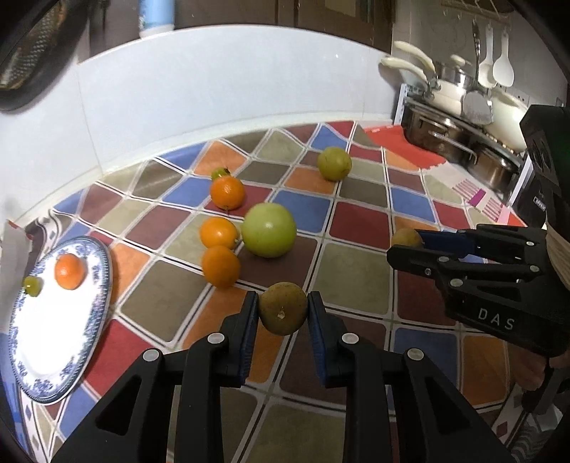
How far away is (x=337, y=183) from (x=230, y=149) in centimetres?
17.5

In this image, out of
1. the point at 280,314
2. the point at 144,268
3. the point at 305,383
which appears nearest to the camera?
the point at 280,314

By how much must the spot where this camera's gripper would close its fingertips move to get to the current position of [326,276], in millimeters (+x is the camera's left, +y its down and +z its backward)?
(-38, -6, -51)

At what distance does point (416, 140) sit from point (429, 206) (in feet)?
1.016

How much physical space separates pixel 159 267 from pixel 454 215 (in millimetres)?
387

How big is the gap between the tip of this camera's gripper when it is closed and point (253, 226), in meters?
0.070

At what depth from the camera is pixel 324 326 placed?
8.3 cm

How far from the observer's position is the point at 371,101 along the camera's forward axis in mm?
438

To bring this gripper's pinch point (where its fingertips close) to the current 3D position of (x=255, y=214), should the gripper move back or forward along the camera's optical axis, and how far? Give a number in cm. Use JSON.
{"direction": "forward", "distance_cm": 4.8}

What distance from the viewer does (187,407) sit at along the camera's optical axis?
4.2 cm

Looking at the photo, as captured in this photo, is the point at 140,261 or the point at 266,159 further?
the point at 266,159

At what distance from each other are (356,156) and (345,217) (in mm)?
190

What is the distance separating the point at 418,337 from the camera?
0.452 ft

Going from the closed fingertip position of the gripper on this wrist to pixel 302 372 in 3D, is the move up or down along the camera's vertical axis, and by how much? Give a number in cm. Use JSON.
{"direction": "down", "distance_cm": 5.1}

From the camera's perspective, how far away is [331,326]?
8.3 cm

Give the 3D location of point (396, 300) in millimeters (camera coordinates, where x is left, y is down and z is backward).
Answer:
(-97, 49, -164)

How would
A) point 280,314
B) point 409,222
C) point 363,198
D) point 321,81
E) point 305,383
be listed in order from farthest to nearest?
point 321,81 → point 363,198 → point 409,222 → point 305,383 → point 280,314

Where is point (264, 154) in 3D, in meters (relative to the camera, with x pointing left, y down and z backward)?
(0.031, -0.147, -0.343)

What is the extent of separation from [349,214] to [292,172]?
113 millimetres

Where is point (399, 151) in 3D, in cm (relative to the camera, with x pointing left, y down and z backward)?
(-26.0, -20.2, -40.7)

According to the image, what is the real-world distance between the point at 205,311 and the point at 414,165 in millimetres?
428

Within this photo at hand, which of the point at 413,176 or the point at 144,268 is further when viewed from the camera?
the point at 413,176

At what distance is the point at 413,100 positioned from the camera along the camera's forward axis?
0.411 m

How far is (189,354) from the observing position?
0.063m

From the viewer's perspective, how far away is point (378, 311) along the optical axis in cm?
15.7

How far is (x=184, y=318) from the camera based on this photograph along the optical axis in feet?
0.491
